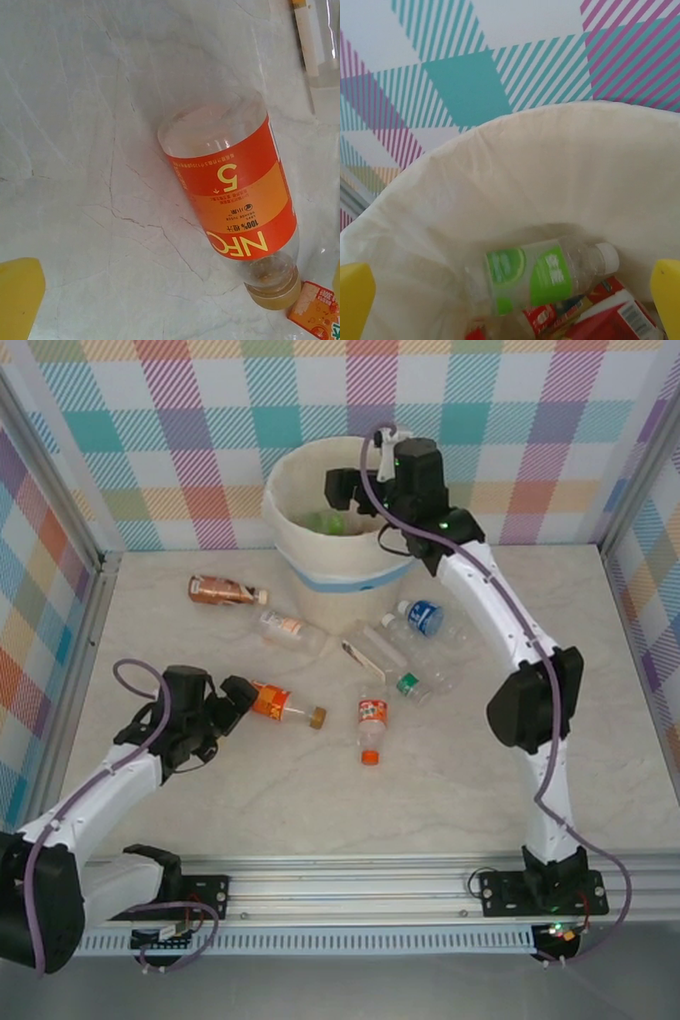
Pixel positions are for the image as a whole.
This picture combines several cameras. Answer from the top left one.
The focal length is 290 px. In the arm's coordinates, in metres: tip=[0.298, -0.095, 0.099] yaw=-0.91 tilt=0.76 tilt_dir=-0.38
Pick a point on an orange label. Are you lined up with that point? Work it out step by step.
Orange label: at (231, 199)
Spot straight below the gripper: (90, 218)
Gap right in the picture ~ 0.050 m
Gap up in the picture ~ 0.013 m
Picture right, in the arm's axes = (cos(yaw), sin(yaw)) = (cos(-0.91), sin(-0.91)) = (0.614, -0.790)
Picture up, in the arm's axes = (-sin(yaw), cos(yaw)) = (0.790, 0.614)
Move = gap right * picture right + gap up * picture up = 0.050 * (0.614, -0.790) + 0.013 * (0.790, 0.614) = (0.041, -0.032) m
New position = tip + move = (0.298, -0.095) + (0.041, -0.032) = (0.339, -0.127) m
Length of the move = sqrt(0.041**2 + (-0.032)**2) = 0.052 m
Lined up (within 0.02 m)? 0.052 >= 0.02, so no
